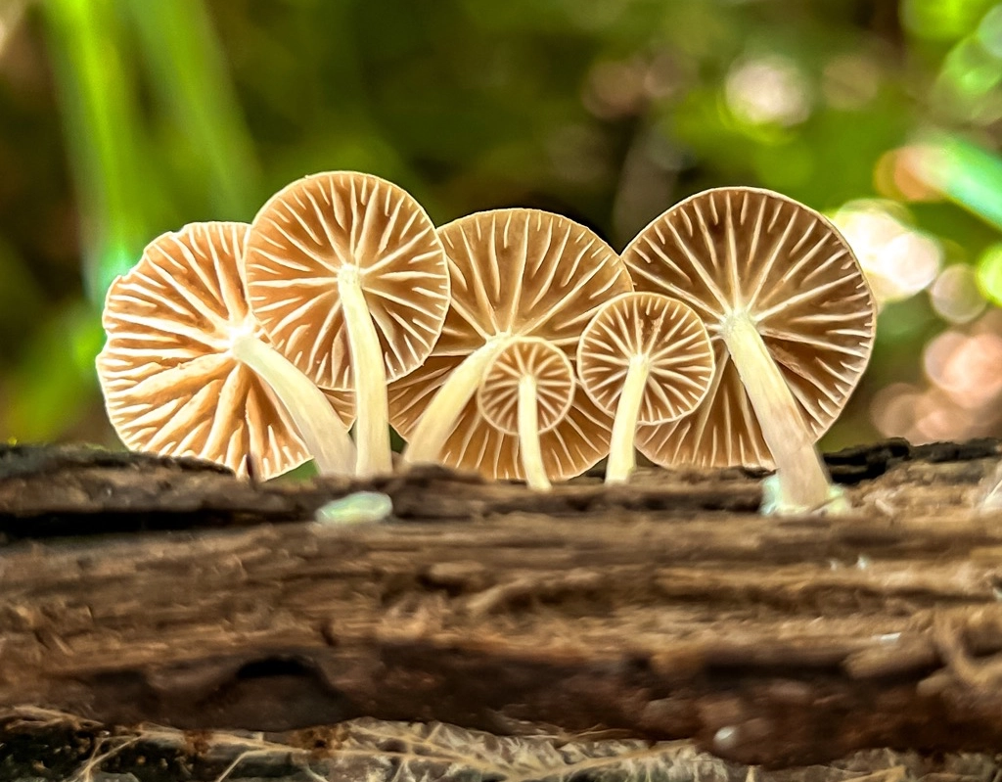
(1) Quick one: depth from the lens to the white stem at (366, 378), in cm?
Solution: It's roughly 8.7 cm from the lens.
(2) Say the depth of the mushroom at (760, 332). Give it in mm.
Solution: Maybe 95 mm.
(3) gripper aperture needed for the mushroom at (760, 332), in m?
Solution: Something like 0.019 m.
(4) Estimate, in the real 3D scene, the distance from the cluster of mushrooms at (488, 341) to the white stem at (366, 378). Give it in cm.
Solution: Just about 1.3 cm.
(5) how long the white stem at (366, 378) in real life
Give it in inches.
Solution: Maybe 0.6 in.
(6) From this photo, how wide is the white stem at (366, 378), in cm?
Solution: Around 0.2 cm, I'd say.
